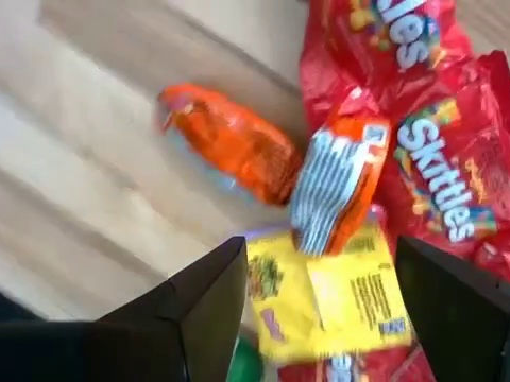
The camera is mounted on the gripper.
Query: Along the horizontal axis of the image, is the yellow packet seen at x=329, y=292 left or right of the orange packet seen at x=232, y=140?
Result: right
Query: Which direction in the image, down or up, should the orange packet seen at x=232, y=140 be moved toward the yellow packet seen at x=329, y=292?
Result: down
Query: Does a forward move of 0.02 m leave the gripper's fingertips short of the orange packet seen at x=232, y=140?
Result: yes
